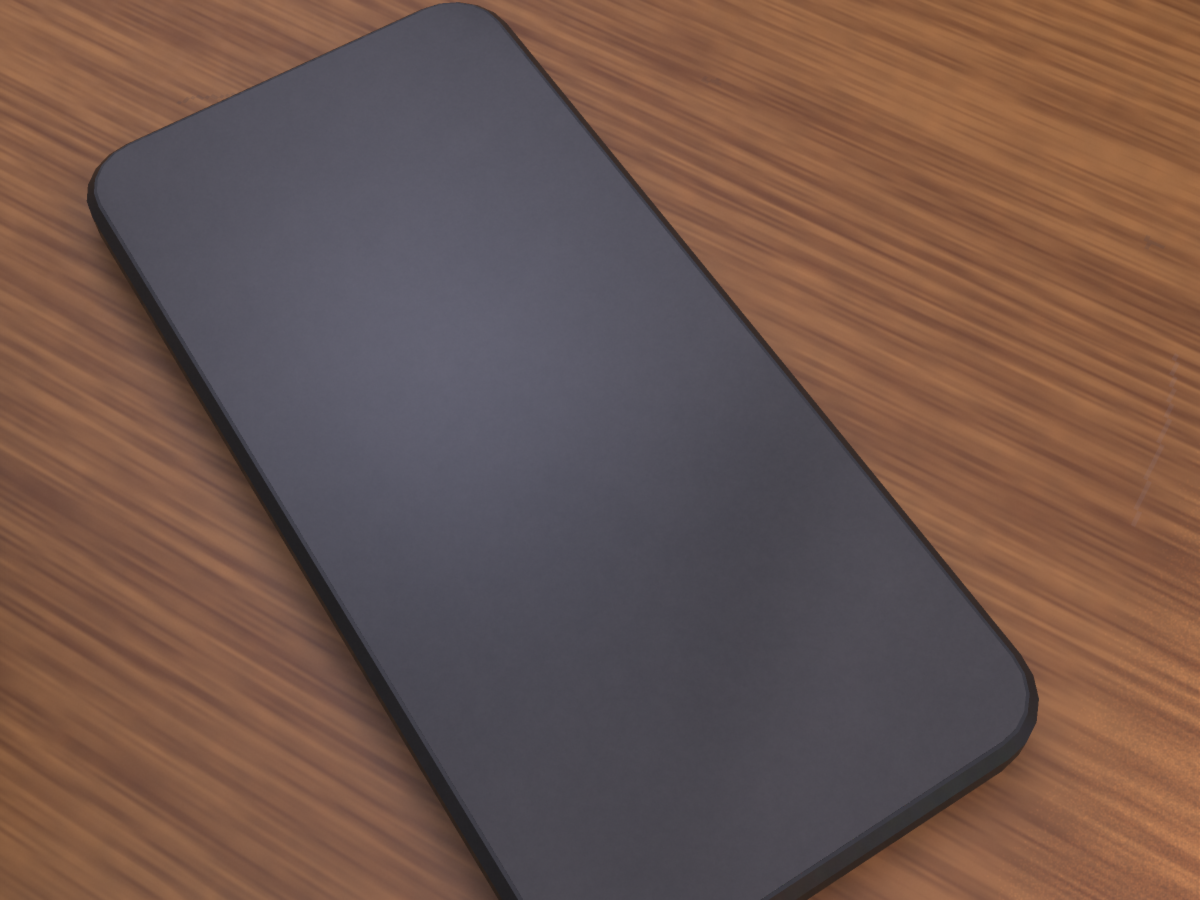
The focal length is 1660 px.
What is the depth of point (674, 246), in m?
0.25
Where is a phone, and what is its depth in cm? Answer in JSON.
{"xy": [555, 481], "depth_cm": 22.9}
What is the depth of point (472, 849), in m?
0.21
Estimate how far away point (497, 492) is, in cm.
22.8
